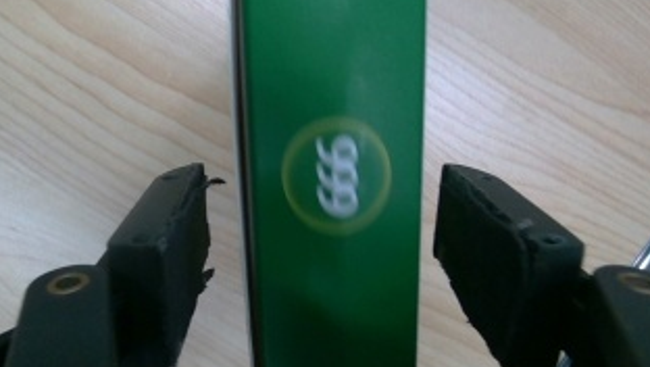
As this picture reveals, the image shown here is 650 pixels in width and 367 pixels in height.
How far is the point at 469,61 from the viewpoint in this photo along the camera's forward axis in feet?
0.700

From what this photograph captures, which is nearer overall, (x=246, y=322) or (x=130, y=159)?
(x=130, y=159)

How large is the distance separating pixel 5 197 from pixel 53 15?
0.274ft

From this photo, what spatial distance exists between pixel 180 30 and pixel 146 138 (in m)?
0.050

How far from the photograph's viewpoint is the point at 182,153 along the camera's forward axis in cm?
20.1

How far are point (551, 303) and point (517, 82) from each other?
6.61 inches

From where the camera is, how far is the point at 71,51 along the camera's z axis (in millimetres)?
185

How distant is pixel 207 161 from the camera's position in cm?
20.3

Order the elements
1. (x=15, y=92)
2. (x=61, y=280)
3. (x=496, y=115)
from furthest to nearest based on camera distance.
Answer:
(x=496, y=115), (x=15, y=92), (x=61, y=280)

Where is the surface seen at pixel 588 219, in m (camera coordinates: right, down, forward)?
(0.131, 0.018, 0.239)

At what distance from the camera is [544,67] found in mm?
220

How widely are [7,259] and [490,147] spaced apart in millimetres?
233

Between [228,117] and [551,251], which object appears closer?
[551,251]

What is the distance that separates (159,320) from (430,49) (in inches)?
6.99

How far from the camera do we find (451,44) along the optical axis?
211 millimetres

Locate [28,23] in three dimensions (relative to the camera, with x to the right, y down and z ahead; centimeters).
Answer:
(-12.6, -6.8, 18.0)

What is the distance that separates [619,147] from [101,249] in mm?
255

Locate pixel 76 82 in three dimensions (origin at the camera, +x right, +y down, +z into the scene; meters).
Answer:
(-0.109, -0.044, 0.188)

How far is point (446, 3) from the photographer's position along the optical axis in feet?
0.678

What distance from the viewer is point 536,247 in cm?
7.2

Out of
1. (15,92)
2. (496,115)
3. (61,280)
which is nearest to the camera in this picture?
(61,280)

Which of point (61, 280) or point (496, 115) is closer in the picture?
point (61, 280)

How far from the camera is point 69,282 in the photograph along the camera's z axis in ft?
0.211
